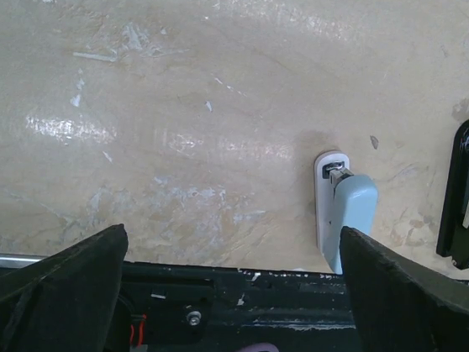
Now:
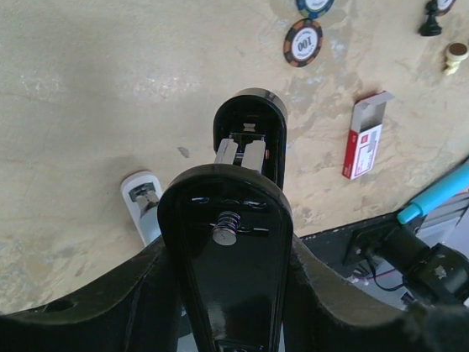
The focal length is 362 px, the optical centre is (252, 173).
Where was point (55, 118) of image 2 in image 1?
[286, 82]
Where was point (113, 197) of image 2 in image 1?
[306, 171]
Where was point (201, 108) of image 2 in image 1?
[398, 101]
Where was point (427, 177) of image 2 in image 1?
out of view
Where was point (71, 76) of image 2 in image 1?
[307, 47]
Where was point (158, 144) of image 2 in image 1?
[355, 127]
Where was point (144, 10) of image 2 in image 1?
[375, 0]
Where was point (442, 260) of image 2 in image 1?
out of view
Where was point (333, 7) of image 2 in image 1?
out of view
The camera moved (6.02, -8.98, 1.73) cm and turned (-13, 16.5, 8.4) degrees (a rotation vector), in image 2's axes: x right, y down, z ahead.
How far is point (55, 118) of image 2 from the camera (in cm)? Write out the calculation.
Same point in image 1: (286, 82)
Lens distortion: small
Corrected for the turn = (286, 82) rotated by (13, -16.5, -8.4) degrees = (157, -12)
Disparity in y = -12 − 118 = -130 px
Pixels from centre = -12 − 173 = -185 px
Depth = (focal length × move down − pixels from centre × move ahead) / disparity = (362 × (-8.98) − (-185) × 1.73) / (-130) = (-3250.76 − (-320.05)) / (-130) = -2930.71 / (-130) = 22.5 cm
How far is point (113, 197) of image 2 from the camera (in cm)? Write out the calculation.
Same point in image 1: (306, 171)
Lens distortion: small
Corrected for the turn = (306, 171) rotated by (13, -16.5, -8.4) degrees = (194, 87)
Disparity in y = 87 − 197 = -110 px
Pixels from centre = 87 − 173 = -86 px
Depth = (focal length × move down − pixels from centre × move ahead) / disparity = (362 × (-8.98) − (-86) × 1.73) / (-110) = (-3250.76 − (-148.78)) / (-110) = -3101.98 / (-110) = 28.2 cm
